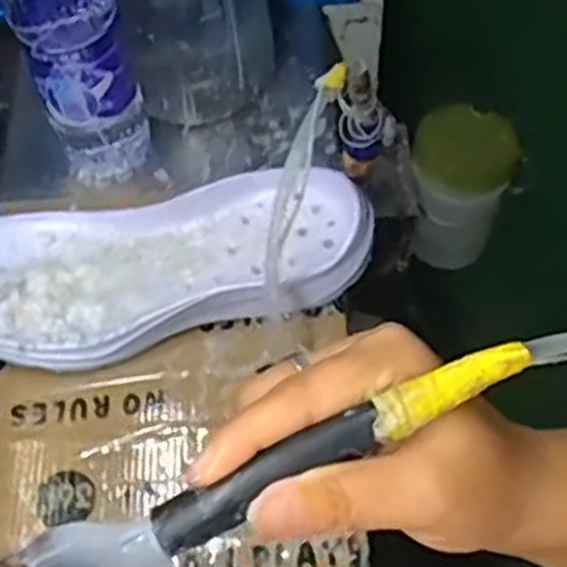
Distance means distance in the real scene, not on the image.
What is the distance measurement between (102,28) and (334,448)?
1.128 ft

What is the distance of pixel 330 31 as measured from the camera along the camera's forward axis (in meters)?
0.713

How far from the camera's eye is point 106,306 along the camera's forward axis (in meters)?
0.528

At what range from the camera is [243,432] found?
258 millimetres

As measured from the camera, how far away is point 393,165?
0.673 m

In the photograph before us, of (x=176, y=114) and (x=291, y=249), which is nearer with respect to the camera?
(x=291, y=249)

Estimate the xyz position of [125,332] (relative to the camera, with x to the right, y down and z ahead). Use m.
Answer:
(-0.095, 0.029, 0.510)

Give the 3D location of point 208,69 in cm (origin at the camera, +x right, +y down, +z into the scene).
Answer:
(-5.2, -14.7, 57.7)

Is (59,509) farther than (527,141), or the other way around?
(527,141)

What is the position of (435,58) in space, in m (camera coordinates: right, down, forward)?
(0.124, -0.183, 0.688)

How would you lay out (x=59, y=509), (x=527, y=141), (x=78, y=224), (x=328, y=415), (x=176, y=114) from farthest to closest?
1. (x=527, y=141)
2. (x=176, y=114)
3. (x=78, y=224)
4. (x=59, y=509)
5. (x=328, y=415)

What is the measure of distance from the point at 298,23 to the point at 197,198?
21.0cm

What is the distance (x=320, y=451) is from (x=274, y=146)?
377 mm

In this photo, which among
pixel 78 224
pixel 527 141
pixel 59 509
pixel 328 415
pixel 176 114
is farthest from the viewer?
pixel 527 141

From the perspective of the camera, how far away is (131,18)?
0.537 metres

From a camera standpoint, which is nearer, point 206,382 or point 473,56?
point 206,382

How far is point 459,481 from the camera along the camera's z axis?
0.865 ft

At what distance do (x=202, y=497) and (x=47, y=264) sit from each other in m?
0.316

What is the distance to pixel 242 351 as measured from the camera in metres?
0.531

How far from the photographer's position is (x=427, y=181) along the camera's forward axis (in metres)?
0.681

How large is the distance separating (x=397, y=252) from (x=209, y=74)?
222mm

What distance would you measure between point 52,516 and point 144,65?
0.956 ft

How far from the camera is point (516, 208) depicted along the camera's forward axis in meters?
0.798
